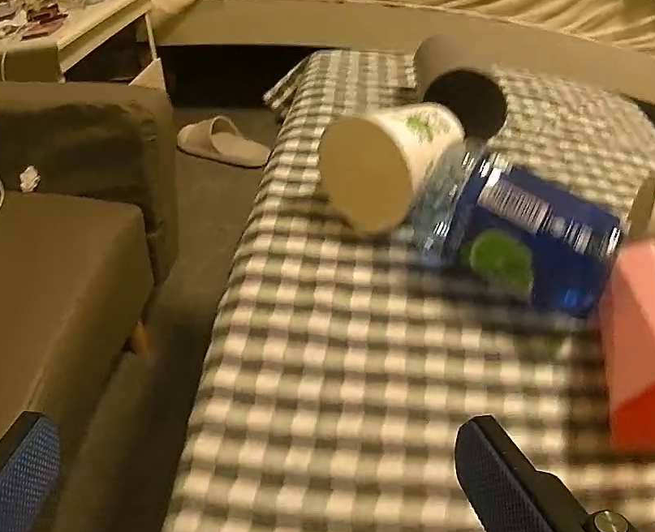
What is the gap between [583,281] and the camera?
0.742ft

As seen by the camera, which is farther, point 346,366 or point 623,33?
point 623,33

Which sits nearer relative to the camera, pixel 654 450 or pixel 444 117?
pixel 654 450

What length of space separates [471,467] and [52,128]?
2.334 feet

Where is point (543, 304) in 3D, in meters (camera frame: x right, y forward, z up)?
(0.114, 0.245, -0.019)

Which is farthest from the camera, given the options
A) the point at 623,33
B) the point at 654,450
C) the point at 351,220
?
the point at 623,33

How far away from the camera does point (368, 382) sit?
0.233 m

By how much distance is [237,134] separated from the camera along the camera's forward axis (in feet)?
4.324

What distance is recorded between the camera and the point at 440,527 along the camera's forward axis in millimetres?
183

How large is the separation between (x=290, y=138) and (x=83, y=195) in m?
0.451

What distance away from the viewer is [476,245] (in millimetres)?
252

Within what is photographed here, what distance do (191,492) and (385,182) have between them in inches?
7.51

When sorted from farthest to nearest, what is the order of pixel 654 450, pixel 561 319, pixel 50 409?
pixel 50 409, pixel 561 319, pixel 654 450

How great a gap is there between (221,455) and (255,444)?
0.052 feet

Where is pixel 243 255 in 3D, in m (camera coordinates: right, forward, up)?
(-0.050, 0.293, 0.007)

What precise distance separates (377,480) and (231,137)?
1.225 metres

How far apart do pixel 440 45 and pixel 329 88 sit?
4.44 inches

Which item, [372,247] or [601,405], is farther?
[372,247]

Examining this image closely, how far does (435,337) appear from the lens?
0.254 m

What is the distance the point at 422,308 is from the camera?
0.267 metres

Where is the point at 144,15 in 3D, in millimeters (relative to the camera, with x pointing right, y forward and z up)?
(-446, 1104, 649)

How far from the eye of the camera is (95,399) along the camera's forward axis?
605 mm

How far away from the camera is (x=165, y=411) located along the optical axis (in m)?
0.749
